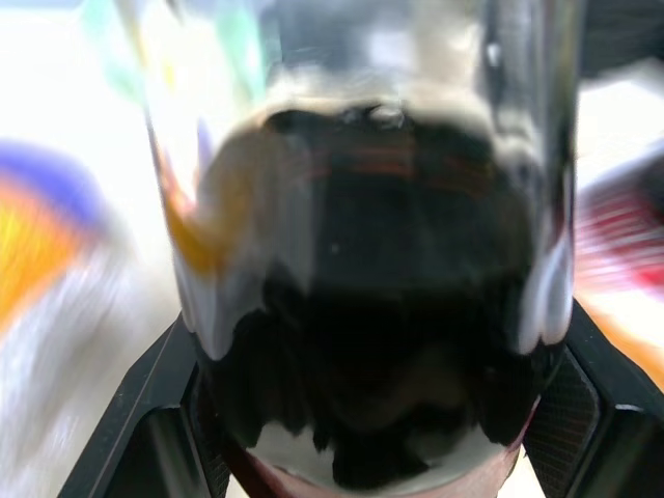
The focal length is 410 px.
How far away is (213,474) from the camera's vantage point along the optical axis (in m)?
0.07

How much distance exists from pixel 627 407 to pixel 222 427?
59 mm

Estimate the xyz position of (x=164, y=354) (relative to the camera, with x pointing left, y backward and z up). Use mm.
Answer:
(27, -66, -17)

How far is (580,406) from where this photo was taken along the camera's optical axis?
0.201ft

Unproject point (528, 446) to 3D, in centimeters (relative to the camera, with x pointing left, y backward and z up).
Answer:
(-3.4, -7.0, -3.4)

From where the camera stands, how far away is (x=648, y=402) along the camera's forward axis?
0.183 feet

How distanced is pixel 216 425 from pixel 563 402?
0.180 ft

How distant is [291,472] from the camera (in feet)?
0.20

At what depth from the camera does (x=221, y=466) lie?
0.07m

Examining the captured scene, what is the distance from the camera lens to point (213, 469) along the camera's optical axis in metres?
0.06

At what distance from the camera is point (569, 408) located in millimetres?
63

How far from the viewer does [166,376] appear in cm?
6.2

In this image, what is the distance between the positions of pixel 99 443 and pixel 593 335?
7.7 centimetres

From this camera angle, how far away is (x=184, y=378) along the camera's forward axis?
2.46 inches

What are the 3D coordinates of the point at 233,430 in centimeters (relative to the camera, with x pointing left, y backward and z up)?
(1.5, -6.2, -2.7)
